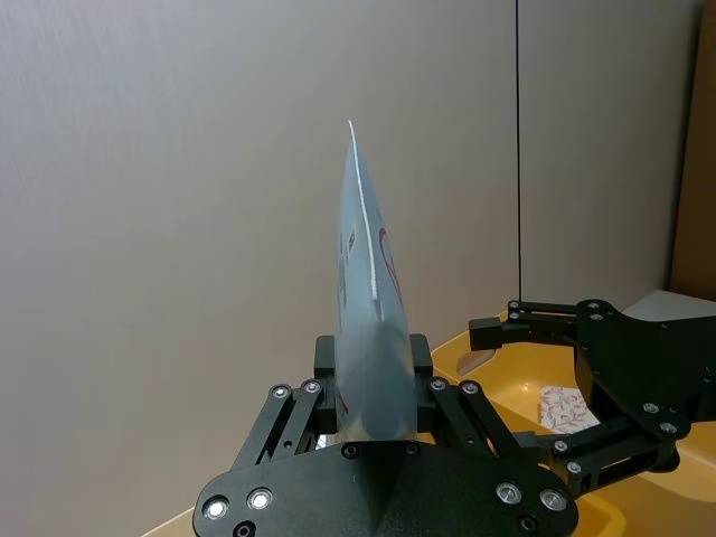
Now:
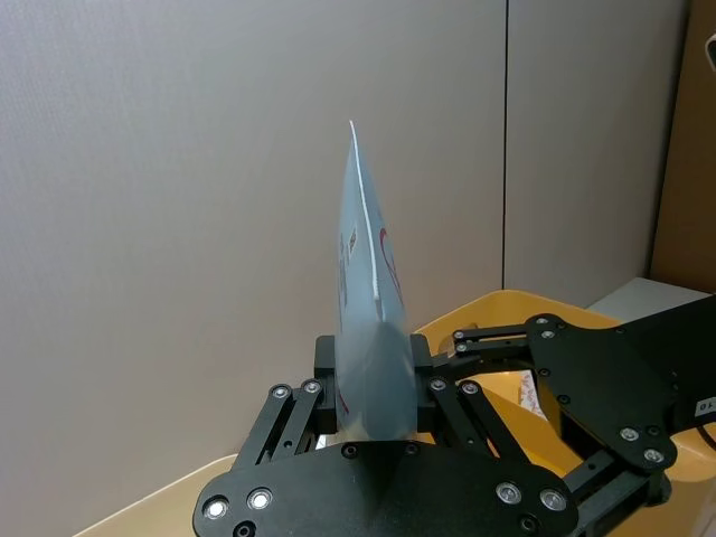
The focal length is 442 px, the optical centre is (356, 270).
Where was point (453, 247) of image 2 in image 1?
[469, 262]
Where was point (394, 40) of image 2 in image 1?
[410, 65]
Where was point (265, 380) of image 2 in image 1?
hidden
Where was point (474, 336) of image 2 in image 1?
moved
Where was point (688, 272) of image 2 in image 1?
[710, 284]
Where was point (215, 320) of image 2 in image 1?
[239, 336]
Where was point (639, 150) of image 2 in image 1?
[657, 162]
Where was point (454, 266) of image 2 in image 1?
[471, 281]
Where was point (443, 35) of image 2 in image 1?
[458, 57]
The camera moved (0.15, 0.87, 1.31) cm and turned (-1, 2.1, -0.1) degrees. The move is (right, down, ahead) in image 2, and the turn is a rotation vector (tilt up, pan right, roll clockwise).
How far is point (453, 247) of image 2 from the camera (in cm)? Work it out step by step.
Match in image 1: (469, 262)
Lens distortion: small
Without the rotation = (469, 262) rotated by (1, -2.1, 0.1) degrees = (452, 255)
Shift in y = 255 - 247 = 8 px, too small to triangulate
Depth ≈ 53.6 cm
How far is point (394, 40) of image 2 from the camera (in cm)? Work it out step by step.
Match in image 1: (410, 65)
Lens distortion: small
Without the rotation = (410, 65) rotated by (1, -2.1, 0.1) degrees = (394, 56)
Shift in y = 56 - 40 = 16 px
Pixels from centre = 56 - 270 = -214 px
Depth = (focal length · move down - pixels from centre · move ahead) / shift = (442 · 0.87 - (-214) · 1.31) / 16 = (384.54 - (-280.34)) / 16 = 664.88 / 16 = 41.6 cm
